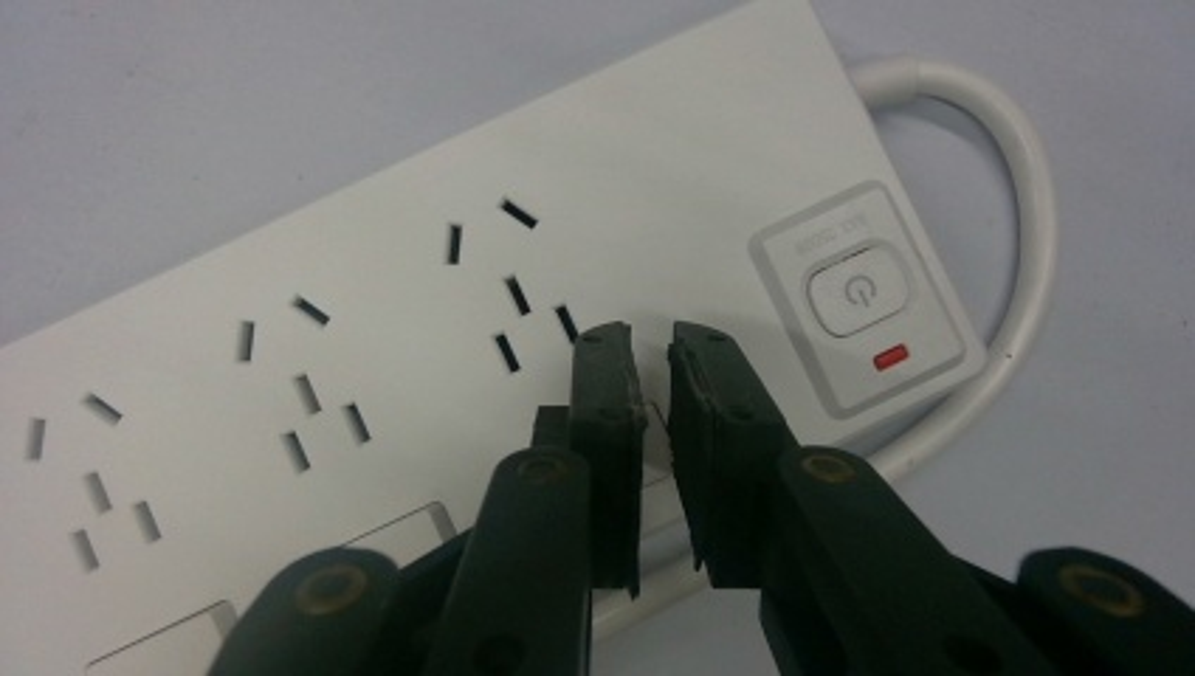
Which side of the photo is the power button at (858, 288) not on, left or right?
left

Scanning the photo from top to bottom, do you reach the power button at (858, 288) after the power strip at (271, 412)?
no

If motion from the power strip at (271, 412)'s position to the power button at (858, 288)'s position continued one more equal step, would it end up to the right or left of the power button at (858, 288)?
right

